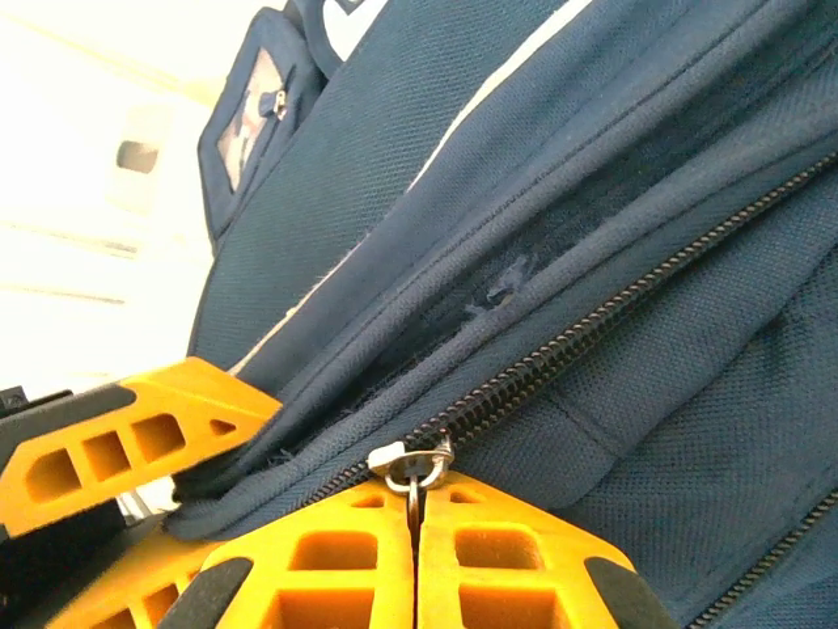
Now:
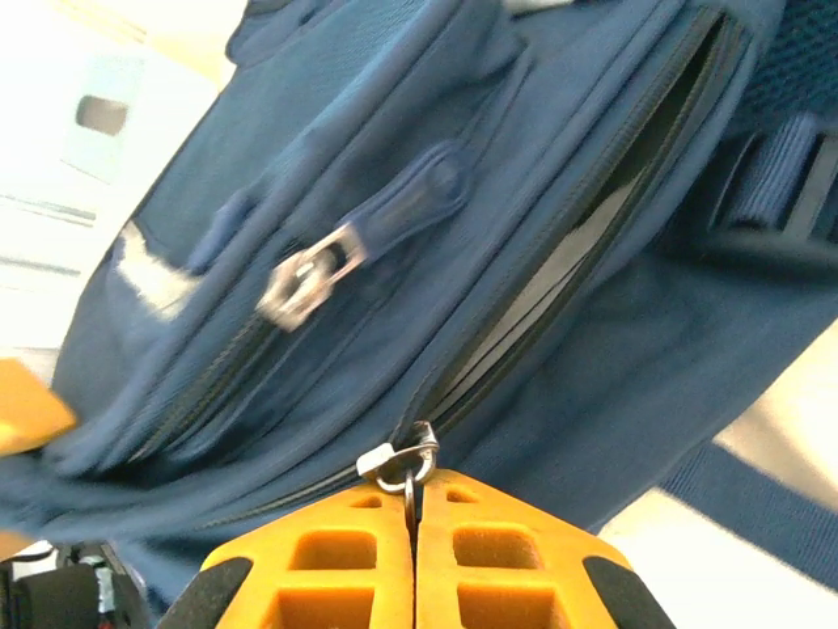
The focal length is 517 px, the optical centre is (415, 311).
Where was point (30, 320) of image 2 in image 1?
[83, 347]
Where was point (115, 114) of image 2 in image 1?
[149, 156]
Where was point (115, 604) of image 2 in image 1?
hidden
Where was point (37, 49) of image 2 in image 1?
[84, 104]
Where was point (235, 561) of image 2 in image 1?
on the gripper
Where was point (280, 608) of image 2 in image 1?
on the gripper
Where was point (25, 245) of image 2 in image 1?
[77, 279]
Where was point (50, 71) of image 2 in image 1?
[95, 122]
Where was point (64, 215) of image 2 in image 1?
[110, 250]
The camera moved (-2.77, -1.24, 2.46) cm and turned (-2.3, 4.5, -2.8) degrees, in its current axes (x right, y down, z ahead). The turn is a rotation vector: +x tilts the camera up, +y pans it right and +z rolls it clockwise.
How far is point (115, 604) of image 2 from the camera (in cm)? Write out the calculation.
In image 1: hidden, so can't triangulate
Depth: about 44.0 cm
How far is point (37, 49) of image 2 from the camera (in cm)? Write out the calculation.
In image 1: (84, 104)
Lens distortion: small
Without the rotation = (84, 104) rotated by (2.3, -4.5, 2.8) degrees = (29, 49)
Parallax in x = 29 - 37 = -8 px, too small to triangulate
Depth: about 54.8 cm
